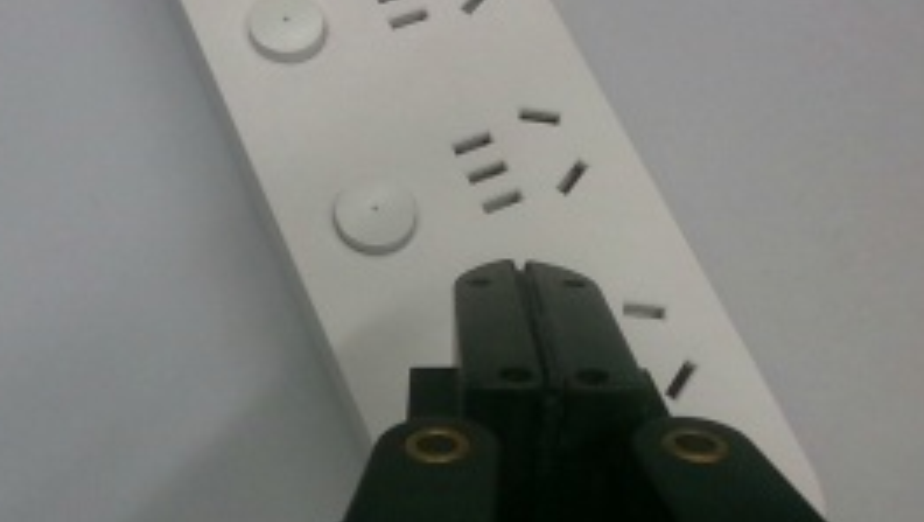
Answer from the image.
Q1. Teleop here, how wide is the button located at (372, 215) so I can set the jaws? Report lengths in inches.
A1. 0.6 inches

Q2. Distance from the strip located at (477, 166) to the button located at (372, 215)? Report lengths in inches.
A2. 0.9 inches

